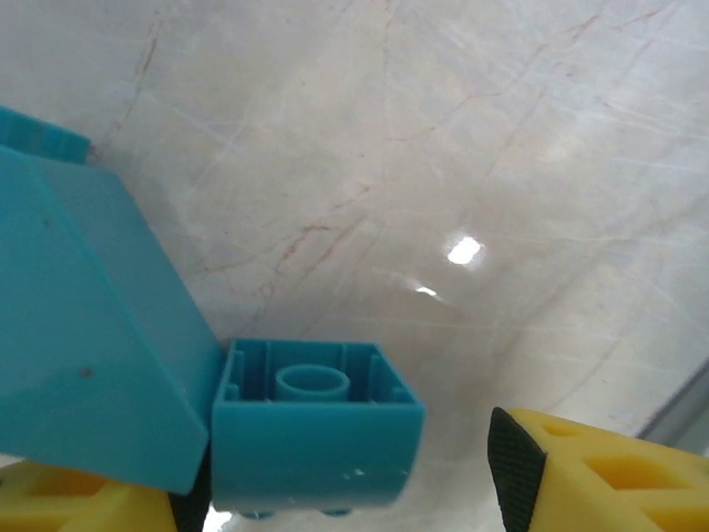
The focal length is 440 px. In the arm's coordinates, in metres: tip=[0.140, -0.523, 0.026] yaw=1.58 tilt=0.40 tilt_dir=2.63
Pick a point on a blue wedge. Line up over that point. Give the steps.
Blue wedge: pixel (89, 354)
Spot straight below the gripper: (351, 432)
Offset right in the image ≈ -0.041 m
Offset up in the image ≈ 0.028 m
Image right, in the arm's axes = (cos(yaw), sin(yaw)) = (cos(1.58), sin(1.58)) = (-0.009, 1.000)
Image up, in the arm's axes = (-sin(yaw), cos(yaw)) = (-1.000, -0.009)
Move = offset right × image right + offset up × image up = -0.041 × (-0.009, 1.000) + 0.028 × (-1.000, -0.009) = (-0.028, -0.041) m
Goal = tip + move = (0.140, -0.523) + (-0.028, -0.041) = (0.112, -0.564) m
Length of the move = √((-0.028)² + (-0.041)²) = 0.050 m
Already lined up (within 0.02 m)? 0.050 ≥ 0.02, so no
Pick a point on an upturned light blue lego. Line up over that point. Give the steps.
Upturned light blue lego: pixel (316, 438)
Spot straight below the gripper: (351, 432)
Offset right in the image ≈ -0.011 m
Offset up in the image ≈ 0.013 m
Image right, in the arm's axes = (cos(yaw), sin(yaw)) = (cos(1.58), sin(1.58)) = (-0.009, 1.000)
Image up, in the arm's axes = (-sin(yaw), cos(yaw)) = (-1.000, -0.009)
Move = offset right × image right + offset up × image up = -0.011 × (-0.009, 1.000) + 0.013 × (-1.000, -0.009) = (-0.013, -0.011) m
Goal = tip + move = (0.140, -0.523) + (-0.013, -0.011) = (0.127, -0.534) m
Length of the move = √((-0.013)² + (-0.011)²) = 0.017 m
Already lined up (within 0.02 m)? 0.017 < 0.02, so yes
